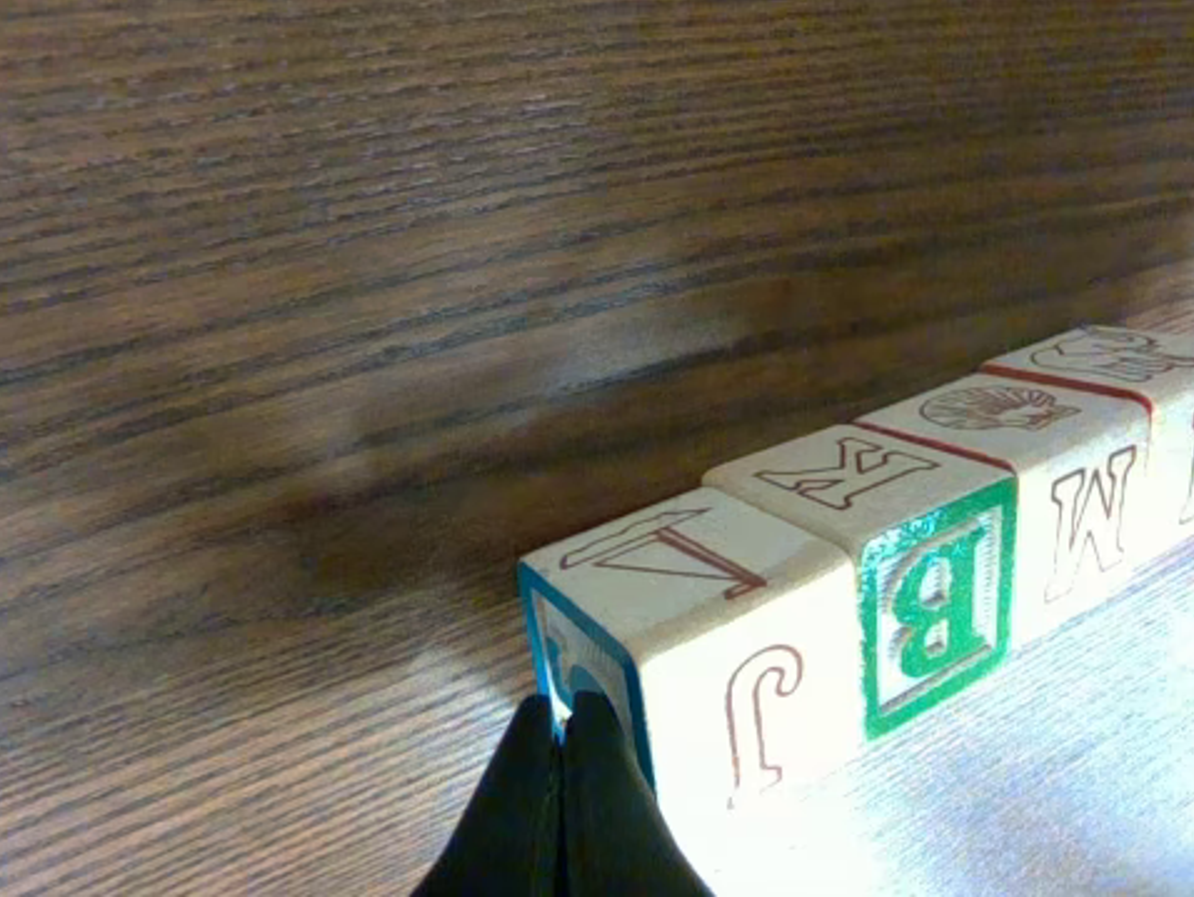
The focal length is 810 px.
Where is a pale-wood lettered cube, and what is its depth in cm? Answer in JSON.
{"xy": [685, 605], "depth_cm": 9.0}
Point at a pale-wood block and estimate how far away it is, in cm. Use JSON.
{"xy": [1062, 436], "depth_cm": 11.3}
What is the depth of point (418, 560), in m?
0.102
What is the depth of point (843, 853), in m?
0.161
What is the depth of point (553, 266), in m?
0.101
